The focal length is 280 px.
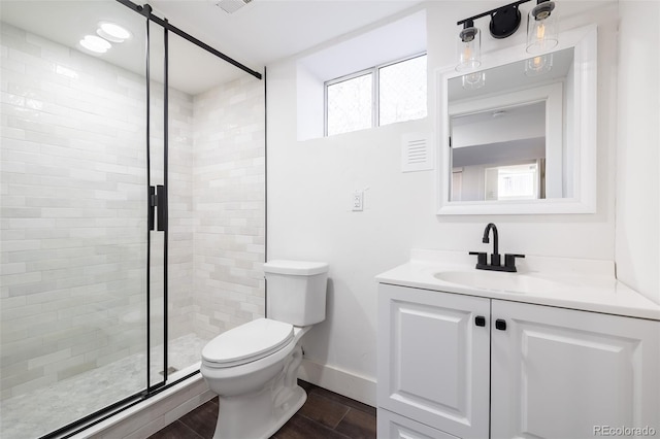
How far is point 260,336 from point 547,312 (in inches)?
48.1

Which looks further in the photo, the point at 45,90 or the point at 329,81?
the point at 329,81

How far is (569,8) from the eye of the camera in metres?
1.22

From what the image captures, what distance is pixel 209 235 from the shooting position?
2475 millimetres

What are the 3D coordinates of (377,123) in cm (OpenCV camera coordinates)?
(34, -69, 203)

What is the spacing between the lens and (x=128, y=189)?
1582 millimetres

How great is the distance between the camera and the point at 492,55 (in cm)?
137

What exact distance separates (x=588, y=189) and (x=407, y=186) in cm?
76

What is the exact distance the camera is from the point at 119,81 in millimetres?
1614

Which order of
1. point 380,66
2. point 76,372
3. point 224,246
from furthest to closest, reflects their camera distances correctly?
point 224,246, point 380,66, point 76,372

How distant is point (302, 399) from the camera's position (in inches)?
66.2

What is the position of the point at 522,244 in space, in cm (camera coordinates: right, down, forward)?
(88, 12, 130)

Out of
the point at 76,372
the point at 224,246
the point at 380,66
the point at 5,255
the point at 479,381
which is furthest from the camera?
the point at 224,246

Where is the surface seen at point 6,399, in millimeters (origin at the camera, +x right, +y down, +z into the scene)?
(-1578, 878, 1383)

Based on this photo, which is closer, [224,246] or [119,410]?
[119,410]

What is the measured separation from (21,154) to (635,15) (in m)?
2.60

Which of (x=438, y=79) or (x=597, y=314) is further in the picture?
(x=438, y=79)

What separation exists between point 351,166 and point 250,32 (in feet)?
3.45

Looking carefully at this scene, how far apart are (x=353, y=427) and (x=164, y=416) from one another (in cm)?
100

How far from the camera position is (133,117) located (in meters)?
1.59

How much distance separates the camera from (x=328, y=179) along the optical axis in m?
1.85

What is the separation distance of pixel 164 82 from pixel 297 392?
1.99m

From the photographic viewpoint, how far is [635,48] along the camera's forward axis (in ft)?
3.22
